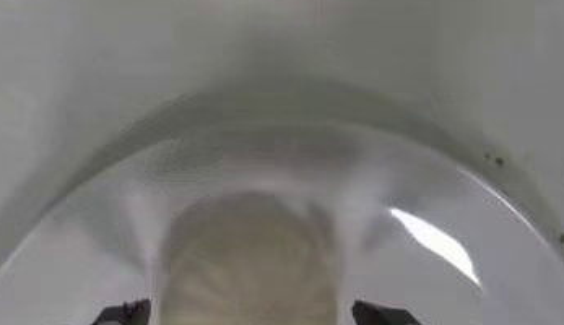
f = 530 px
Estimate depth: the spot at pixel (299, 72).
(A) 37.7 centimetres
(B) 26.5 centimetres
(B)
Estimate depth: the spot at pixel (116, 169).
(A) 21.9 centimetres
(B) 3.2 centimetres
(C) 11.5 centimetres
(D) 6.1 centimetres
(A)
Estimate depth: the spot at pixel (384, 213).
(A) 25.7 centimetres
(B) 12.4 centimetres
(A)
